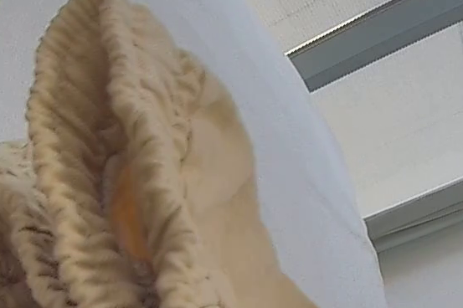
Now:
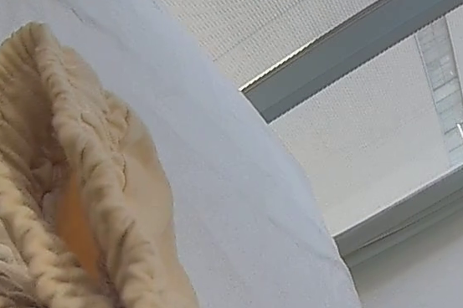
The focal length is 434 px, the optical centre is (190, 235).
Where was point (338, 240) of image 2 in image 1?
[366, 223]
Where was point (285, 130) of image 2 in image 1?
[322, 104]
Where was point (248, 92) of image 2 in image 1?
[292, 58]
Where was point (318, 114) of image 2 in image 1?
[356, 93]
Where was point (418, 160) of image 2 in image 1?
[451, 155]
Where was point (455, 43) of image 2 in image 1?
out of view
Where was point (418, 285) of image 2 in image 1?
[436, 283]
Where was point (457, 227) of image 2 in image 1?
out of view
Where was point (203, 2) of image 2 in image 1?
out of view
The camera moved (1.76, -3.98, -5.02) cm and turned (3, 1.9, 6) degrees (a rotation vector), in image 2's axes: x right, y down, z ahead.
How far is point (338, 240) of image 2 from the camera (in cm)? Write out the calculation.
In image 1: (366, 223)
Lens distortion: too large to triangulate
Depth: about 212.4 cm
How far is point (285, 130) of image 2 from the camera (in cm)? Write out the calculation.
In image 1: (322, 104)
Lens distortion: too large to triangulate
Depth: about 167.0 cm
